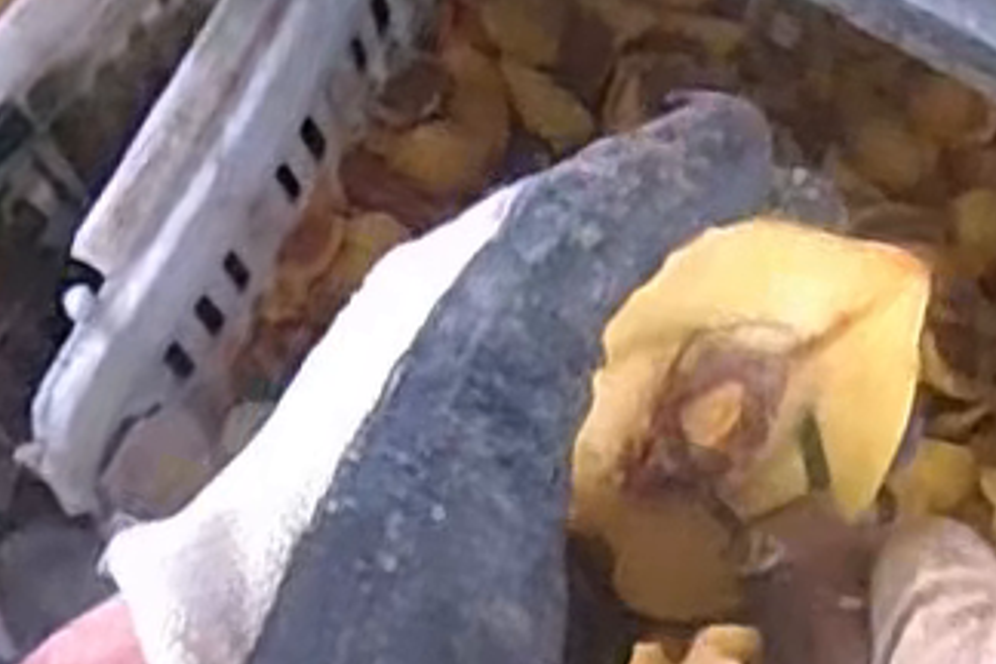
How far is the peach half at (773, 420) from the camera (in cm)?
32.7
